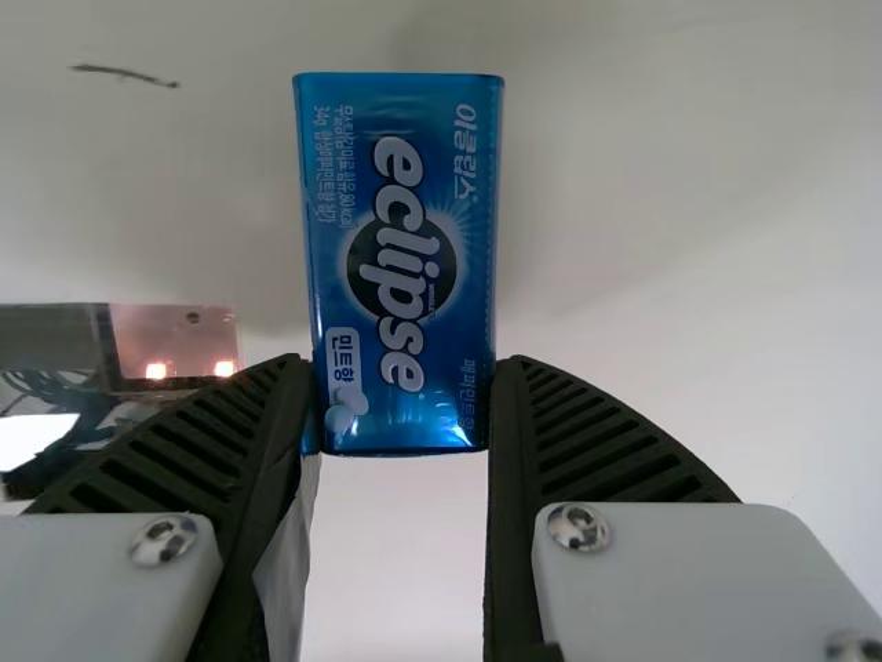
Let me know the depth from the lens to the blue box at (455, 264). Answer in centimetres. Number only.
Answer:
10.8
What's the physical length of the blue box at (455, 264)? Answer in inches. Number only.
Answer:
3.0
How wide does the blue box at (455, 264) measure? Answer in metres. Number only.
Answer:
0.037
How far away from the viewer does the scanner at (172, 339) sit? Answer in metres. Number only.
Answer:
0.142
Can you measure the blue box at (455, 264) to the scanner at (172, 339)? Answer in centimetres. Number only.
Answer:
8.3
